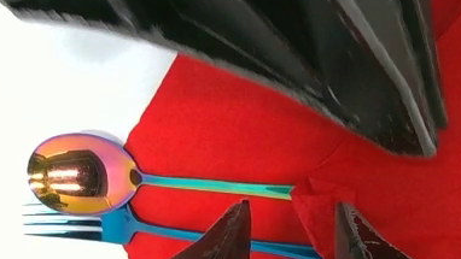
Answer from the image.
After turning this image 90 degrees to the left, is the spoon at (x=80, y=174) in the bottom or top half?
Bottom
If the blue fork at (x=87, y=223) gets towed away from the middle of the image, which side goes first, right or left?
Left
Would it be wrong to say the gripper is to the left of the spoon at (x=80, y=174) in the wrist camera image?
Yes
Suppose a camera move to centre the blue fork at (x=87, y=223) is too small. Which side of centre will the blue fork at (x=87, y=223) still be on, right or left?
Left
